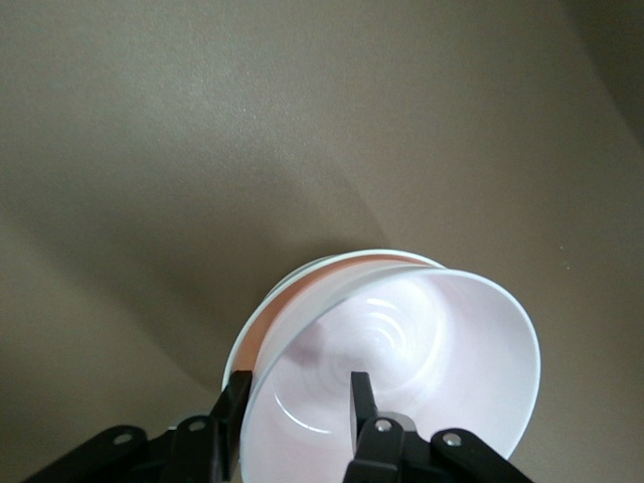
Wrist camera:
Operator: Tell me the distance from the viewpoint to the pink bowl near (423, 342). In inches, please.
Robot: 7.9 inches
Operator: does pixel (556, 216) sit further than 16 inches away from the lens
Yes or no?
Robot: no
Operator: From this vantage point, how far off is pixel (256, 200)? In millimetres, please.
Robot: 182 millimetres
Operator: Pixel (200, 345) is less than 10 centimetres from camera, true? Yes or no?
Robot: no
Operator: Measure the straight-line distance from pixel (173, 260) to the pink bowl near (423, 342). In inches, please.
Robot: 5.1 inches
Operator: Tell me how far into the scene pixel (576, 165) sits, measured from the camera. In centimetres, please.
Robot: 21.8 centimetres
